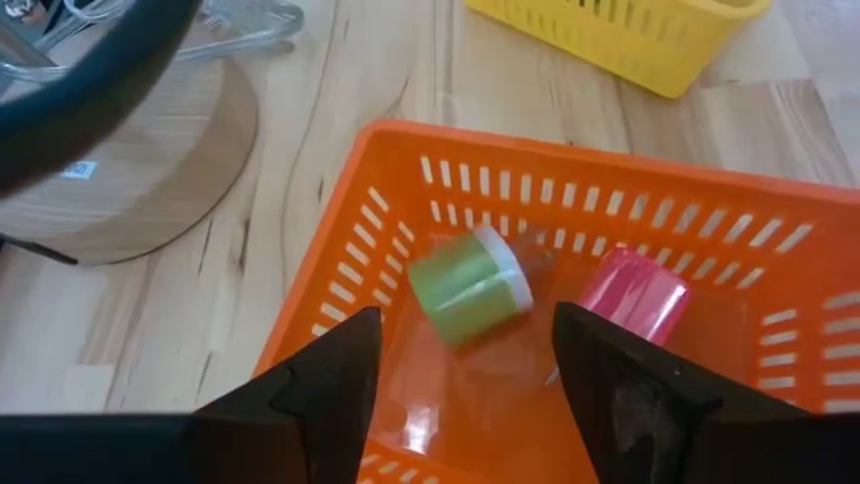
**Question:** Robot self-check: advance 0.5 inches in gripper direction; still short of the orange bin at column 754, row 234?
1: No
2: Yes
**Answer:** 2

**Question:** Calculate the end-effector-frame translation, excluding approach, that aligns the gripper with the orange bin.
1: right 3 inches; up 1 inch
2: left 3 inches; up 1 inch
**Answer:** 1

